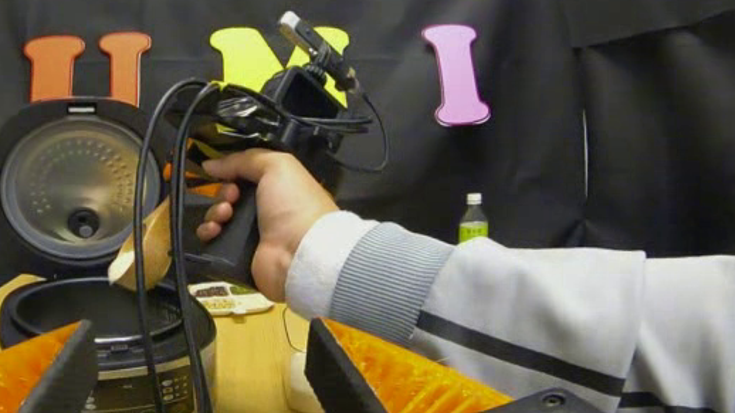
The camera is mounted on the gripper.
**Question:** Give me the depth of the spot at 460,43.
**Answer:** I'd estimate 113.5 centimetres.

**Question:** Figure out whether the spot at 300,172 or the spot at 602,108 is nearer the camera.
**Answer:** That's the spot at 300,172.

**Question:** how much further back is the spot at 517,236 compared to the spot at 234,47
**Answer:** It's 28.5 centimetres farther away.

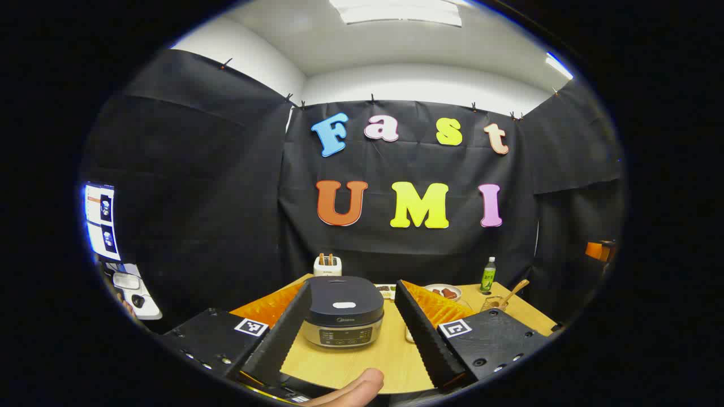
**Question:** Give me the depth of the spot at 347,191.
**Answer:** I'd estimate 109.3 centimetres.

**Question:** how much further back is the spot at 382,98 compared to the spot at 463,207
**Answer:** It's 16.8 centimetres farther away.

